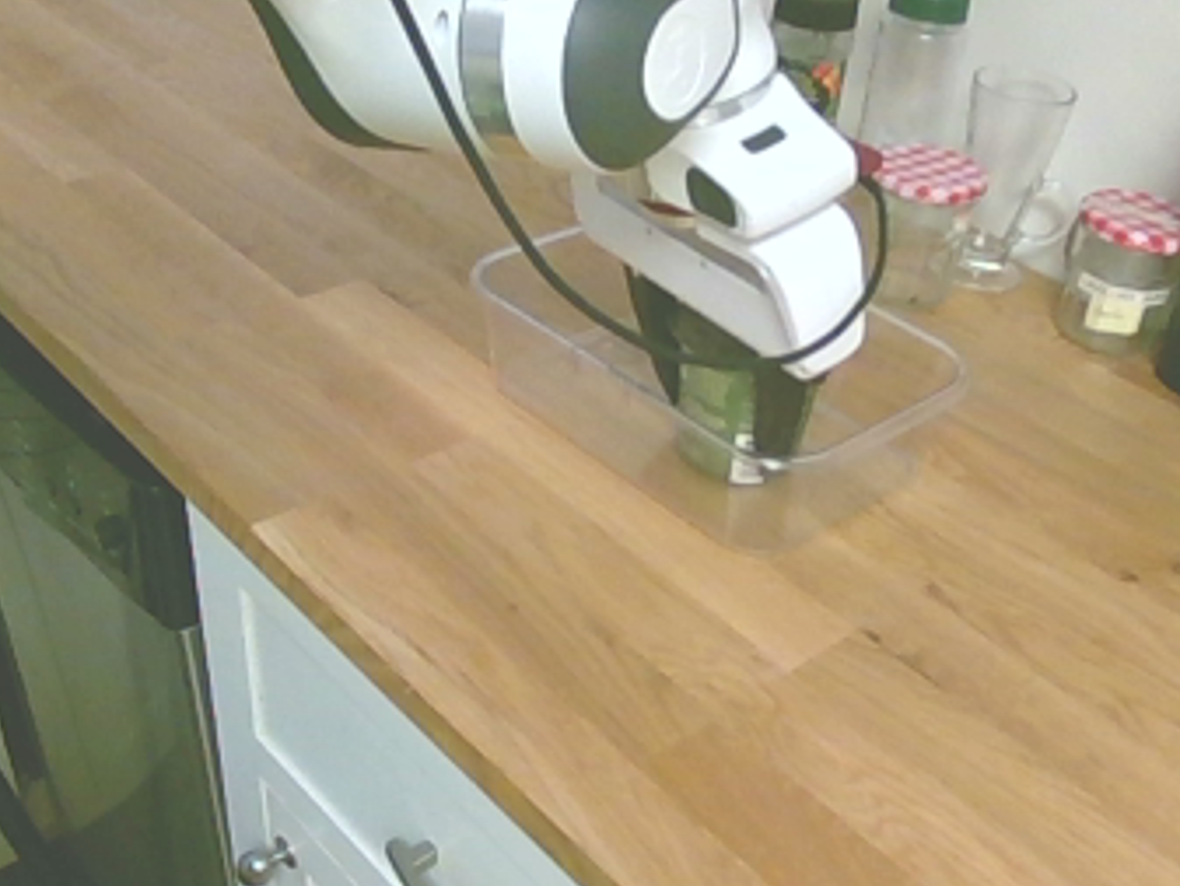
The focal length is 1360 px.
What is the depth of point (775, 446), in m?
0.725
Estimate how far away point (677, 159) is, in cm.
60.2
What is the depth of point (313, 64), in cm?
54.3
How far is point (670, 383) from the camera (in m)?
0.786
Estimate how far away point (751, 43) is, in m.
0.592
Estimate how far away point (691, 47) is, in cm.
51.8
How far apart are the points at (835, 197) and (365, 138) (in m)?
0.204
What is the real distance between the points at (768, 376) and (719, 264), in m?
0.064
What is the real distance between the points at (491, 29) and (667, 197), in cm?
14.2
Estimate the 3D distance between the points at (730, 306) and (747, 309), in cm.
1.5
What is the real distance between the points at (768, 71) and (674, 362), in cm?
20.8
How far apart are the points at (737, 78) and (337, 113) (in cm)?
17.1
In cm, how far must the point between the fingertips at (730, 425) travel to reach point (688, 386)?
4.0
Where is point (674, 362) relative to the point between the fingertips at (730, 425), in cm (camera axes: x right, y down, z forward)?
-3.2, -3.6, 0.4
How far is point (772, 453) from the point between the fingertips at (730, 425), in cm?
5.4
